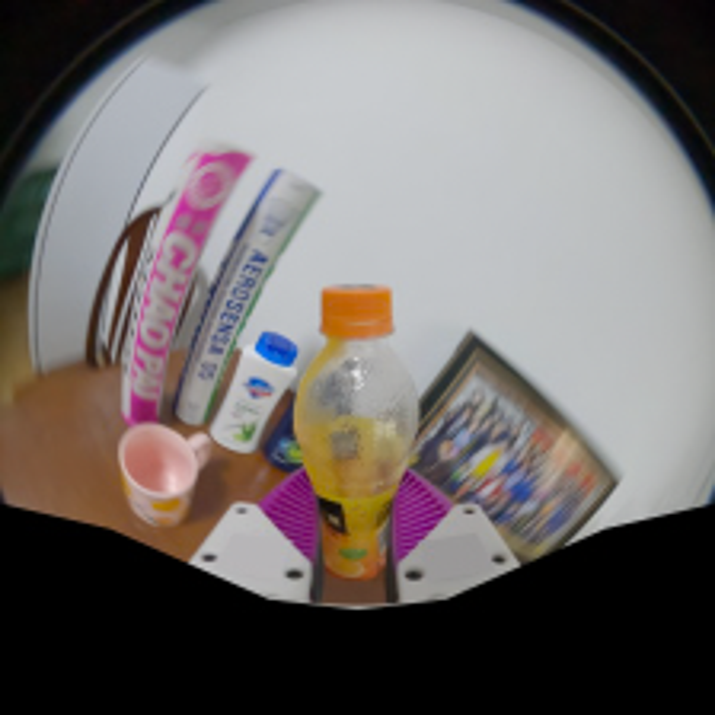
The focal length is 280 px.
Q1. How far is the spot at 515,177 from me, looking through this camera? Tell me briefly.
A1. From where the picture was taken, the spot at 515,177 is about 0.415 meters away.

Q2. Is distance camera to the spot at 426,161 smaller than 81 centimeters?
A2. Yes

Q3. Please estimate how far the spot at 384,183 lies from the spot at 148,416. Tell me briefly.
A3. The spot at 384,183 and the spot at 148,416 sit about 0.600 meters from each other.

